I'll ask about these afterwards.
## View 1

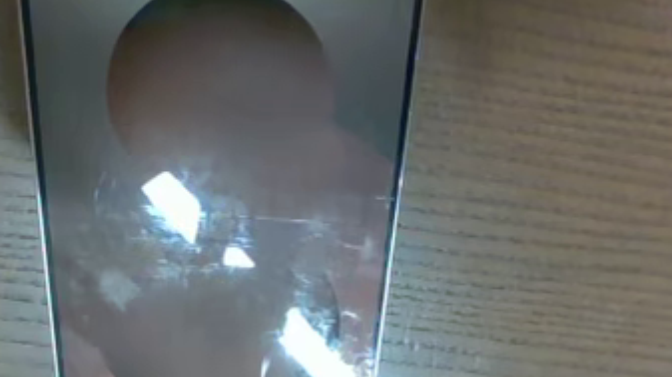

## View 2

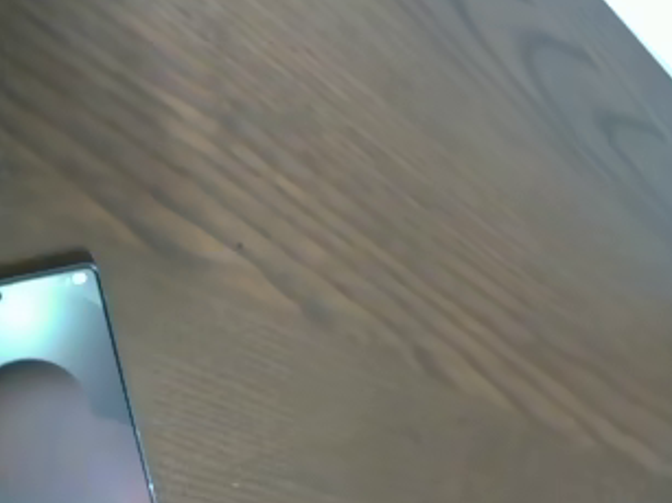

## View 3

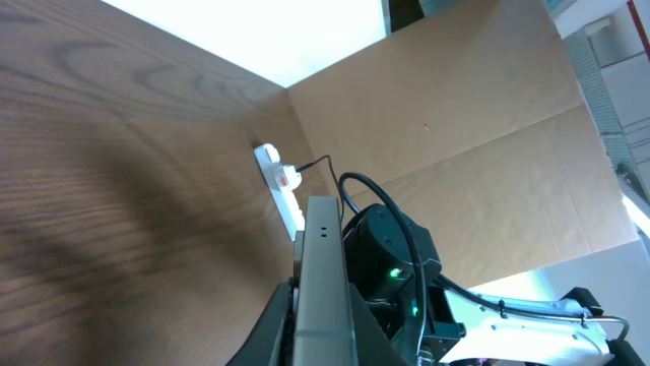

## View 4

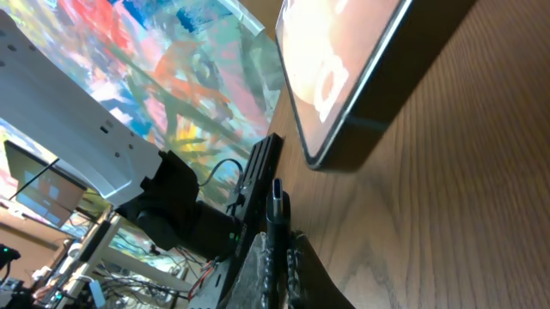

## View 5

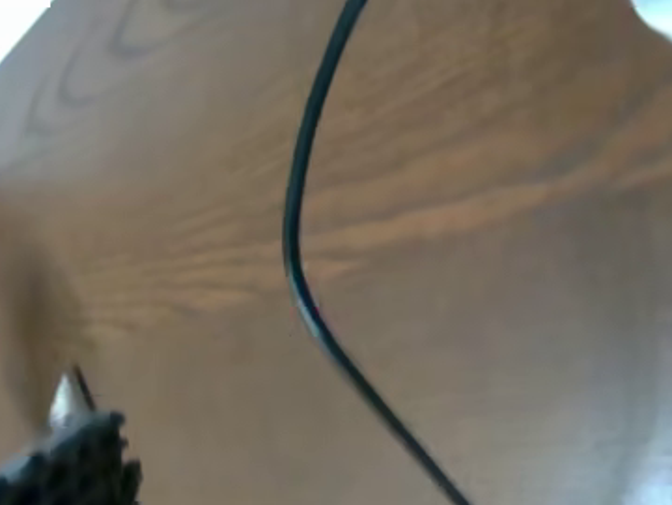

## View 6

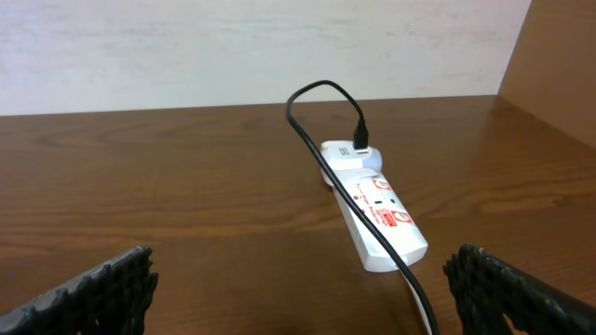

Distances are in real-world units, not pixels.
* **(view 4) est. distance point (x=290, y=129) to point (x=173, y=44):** 57 cm
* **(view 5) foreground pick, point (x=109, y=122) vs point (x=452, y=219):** point (x=452, y=219)
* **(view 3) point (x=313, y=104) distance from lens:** 108 cm
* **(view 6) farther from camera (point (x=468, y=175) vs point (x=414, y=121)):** point (x=414, y=121)
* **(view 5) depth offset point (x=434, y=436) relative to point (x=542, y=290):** 5 cm
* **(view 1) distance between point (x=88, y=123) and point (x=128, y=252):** 3 cm
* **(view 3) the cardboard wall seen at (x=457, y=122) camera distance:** 97 cm
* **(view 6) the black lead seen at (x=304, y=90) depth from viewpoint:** 59 cm
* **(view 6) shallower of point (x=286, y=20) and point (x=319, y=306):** point (x=319, y=306)
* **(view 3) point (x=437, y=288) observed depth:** 32 cm
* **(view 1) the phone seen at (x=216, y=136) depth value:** 13 cm
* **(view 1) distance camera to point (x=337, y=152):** 13 cm
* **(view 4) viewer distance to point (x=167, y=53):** 89 cm
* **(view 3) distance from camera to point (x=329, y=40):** 87 cm
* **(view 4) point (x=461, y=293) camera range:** 17 cm
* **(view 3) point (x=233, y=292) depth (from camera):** 44 cm
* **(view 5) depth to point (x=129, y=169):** 53 cm
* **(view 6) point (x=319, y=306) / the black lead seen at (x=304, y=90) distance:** 43 cm
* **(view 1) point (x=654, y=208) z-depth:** 16 cm
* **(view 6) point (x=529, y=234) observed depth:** 32 cm
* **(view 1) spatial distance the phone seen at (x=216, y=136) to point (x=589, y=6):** 8 cm
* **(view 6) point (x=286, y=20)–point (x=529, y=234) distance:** 48 cm
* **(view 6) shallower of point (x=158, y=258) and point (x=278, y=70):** point (x=158, y=258)
